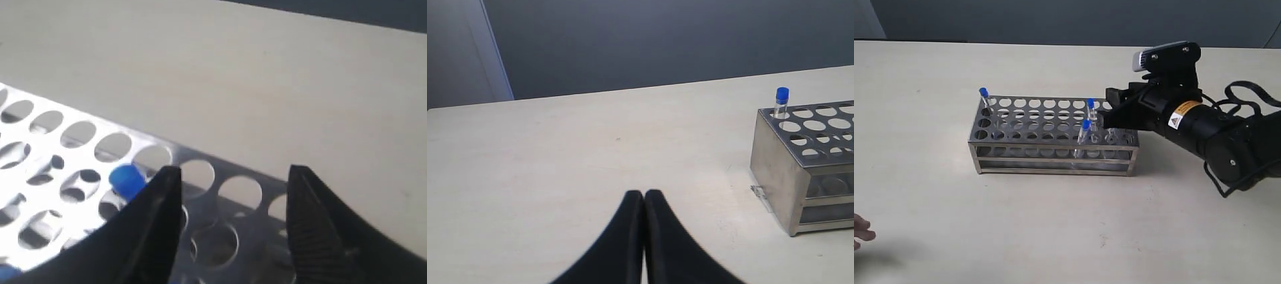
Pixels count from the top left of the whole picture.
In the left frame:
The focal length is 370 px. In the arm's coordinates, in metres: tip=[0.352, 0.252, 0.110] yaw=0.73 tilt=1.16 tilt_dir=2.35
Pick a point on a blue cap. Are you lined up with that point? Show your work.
Blue cap: at (127, 181)
Going straight down, the gripper lands at: (245, 251)
Gap right in the picture ≈ -0.043 m
Gap up in the picture ≈ 0.015 m
Picture right, in the arm's axes = (cos(yaw), sin(yaw)) = (cos(0.73), sin(0.73)) = (0.745, 0.667)
Picture up, in the arm's axes = (-sin(yaw), cos(yaw)) = (-0.667, 0.745)
Move = gap right · picture right + gap up · picture up = -0.043 · (0.745, 0.667) + 0.015 · (-0.667, 0.745) = (-0.042, -0.018) m
New position = tip + move = (0.352, 0.252) + (-0.042, -0.018) = (0.310, 0.234) m
Length of the move = √((-0.042)² + (-0.018)²) = 0.046 m
Lined up (within 0.02 m)? 0.046 ≥ 0.02, so no
